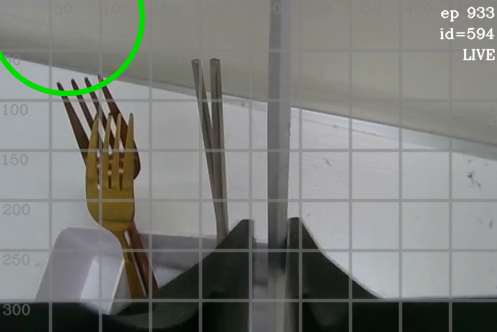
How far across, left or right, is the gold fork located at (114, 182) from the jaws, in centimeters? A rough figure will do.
Left by 7 centimeters
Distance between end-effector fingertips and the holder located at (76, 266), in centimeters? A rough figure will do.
19 centimeters
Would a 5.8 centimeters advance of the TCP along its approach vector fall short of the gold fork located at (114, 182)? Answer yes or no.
No
